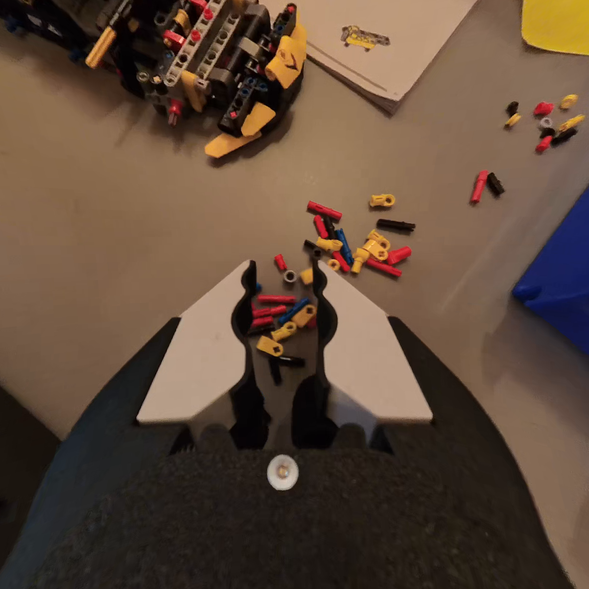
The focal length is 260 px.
The direct distance between the surface at 111,130 and the surface at 466,370 works out to 28.0 centimeters.
The surface at 111,130 has a depth from the camera of 17.1 centimeters.
From where the picture was taken, the surface at 568,92 is about 19.8 centimeters away.
The surface at 538,332 appears at a camera distance of 17.7 centimeters.
Going straight from the surface at 464,343 to the surface at 538,332 covers 5.1 centimeters.
A string stretched from the surface at 246,275 to the surface at 153,384 would measure 6.1 centimeters.
The surface at 464,343 has a depth from the camera of 17.3 centimeters.
From the camera's viewpoint, the farther of the surface at 466,370 and the surface at 153,384 is the surface at 466,370.
